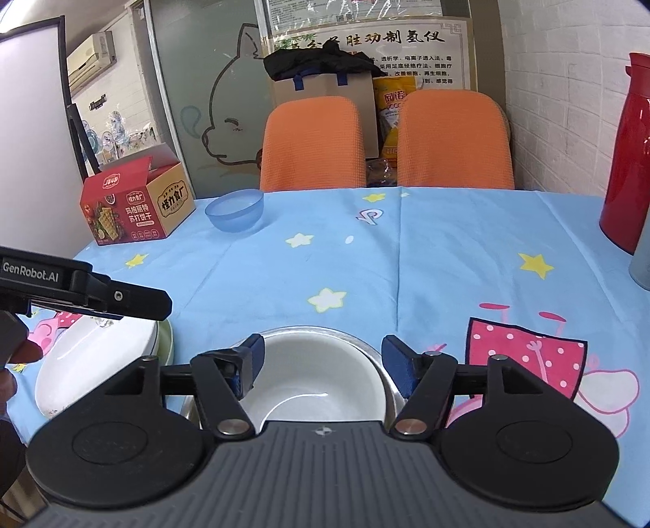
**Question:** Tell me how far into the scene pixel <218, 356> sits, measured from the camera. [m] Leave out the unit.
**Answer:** 0.092

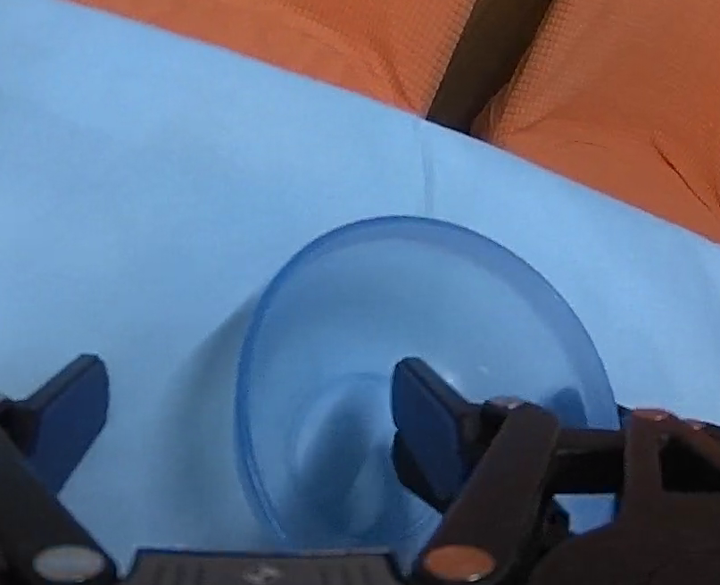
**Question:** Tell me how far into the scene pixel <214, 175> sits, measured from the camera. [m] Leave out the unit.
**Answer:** 0.193

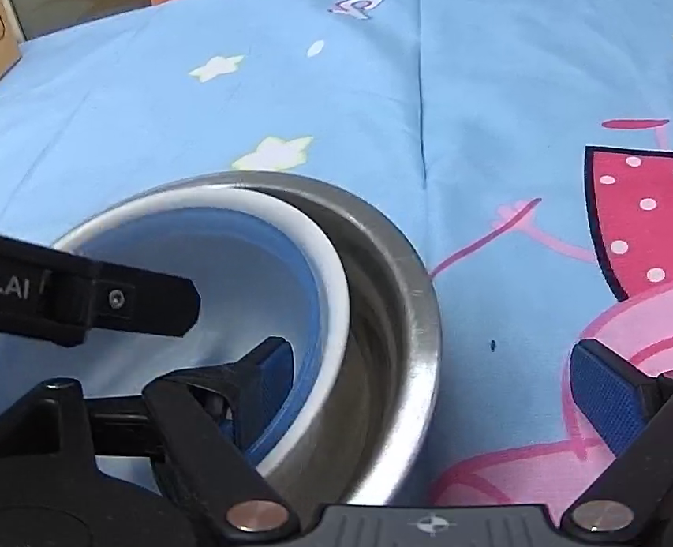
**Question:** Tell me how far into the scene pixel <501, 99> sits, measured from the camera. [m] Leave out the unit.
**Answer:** 0.265

